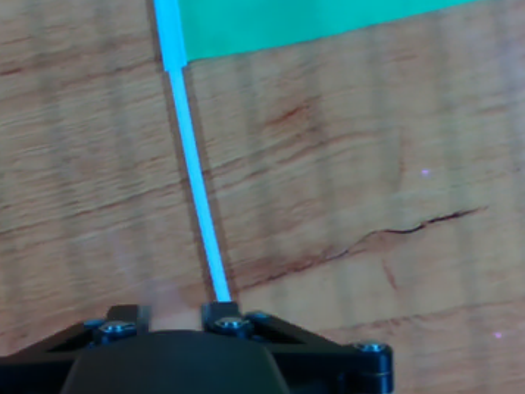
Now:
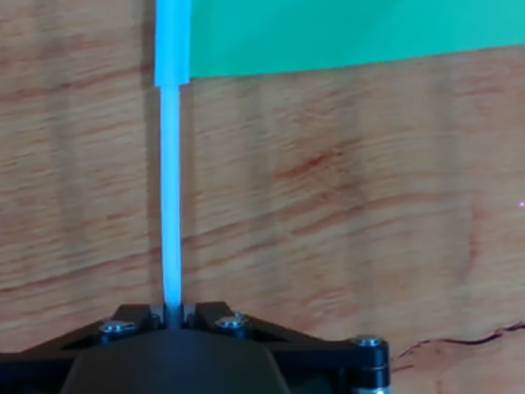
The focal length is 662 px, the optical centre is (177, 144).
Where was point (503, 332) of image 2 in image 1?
[426, 224]
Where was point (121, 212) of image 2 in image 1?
[160, 154]
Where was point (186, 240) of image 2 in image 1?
[205, 172]
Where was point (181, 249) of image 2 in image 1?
[203, 178]
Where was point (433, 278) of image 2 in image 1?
[376, 188]
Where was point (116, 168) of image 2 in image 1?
[156, 124]
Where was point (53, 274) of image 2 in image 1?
[116, 199]
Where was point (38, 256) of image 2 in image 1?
[105, 188]
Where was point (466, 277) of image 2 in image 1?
[398, 186]
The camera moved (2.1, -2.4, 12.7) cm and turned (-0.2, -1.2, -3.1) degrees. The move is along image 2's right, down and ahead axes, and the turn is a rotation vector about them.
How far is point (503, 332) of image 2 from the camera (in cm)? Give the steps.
Match in image 1: (426, 224)
Lens distortion: small
Without the rotation = (426, 224) rotated by (0.2, 1.2, 3.1) degrees = (437, 236)
Disparity in y = 236 - 332 = -96 px
Pixels from centre = 236 - 144 = 92 px
Depth = (focal length × move down - pixels from centre × move ahead) / disparity = (662 × (-2.4) - 92 × 12.7) / (-96) = (-1588.8 - 1168.4) / (-96) = -2757.2 / (-96) = 28.7 cm
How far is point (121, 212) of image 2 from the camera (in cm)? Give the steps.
Match in image 1: (160, 154)
Lens distortion: small
Without the rotation = (160, 154) rotated by (0.2, 1.2, 3.1) degrees = (173, 151)
Disparity in y = 151 - 212 = -61 px
Pixels from centre = 151 - 144 = 7 px
Depth = (focal length × move down - pixels from centre × move ahead) / disparity = (662 × (-2.4) - 7 × 12.7) / (-61) = (-1588.8 - 88.9) / (-61) = -1677.7 / (-61) = 27.5 cm
